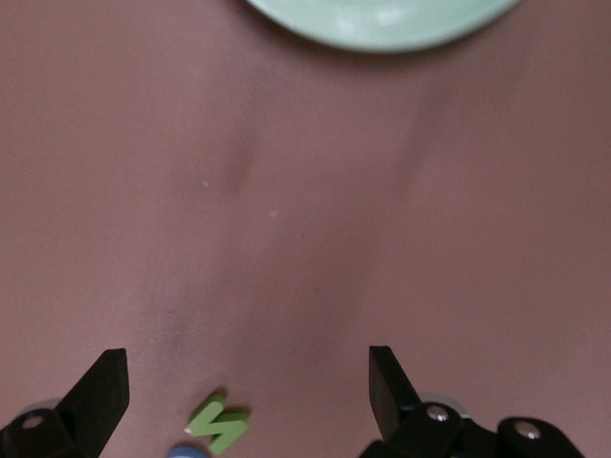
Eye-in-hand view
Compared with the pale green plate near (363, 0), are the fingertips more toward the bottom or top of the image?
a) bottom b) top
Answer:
a) bottom
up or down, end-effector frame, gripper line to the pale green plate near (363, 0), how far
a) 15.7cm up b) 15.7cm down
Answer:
a) 15.7cm up
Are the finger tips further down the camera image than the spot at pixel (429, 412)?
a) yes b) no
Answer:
b) no
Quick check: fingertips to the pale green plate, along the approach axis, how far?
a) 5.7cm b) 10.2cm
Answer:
a) 5.7cm
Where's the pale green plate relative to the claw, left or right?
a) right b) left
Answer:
a) right
